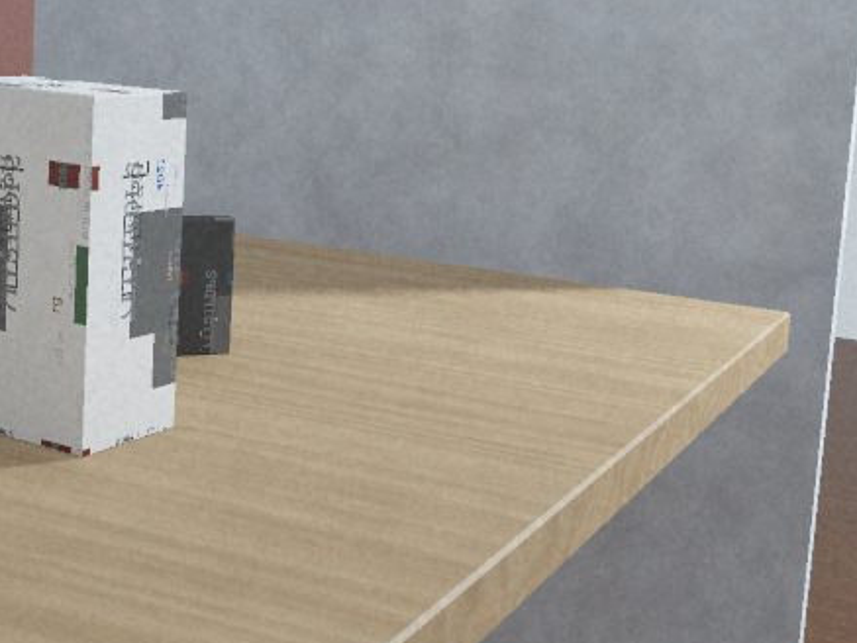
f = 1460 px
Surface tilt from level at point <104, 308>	90°
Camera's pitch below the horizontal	12°
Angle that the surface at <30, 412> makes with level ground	90°
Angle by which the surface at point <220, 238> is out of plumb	0°
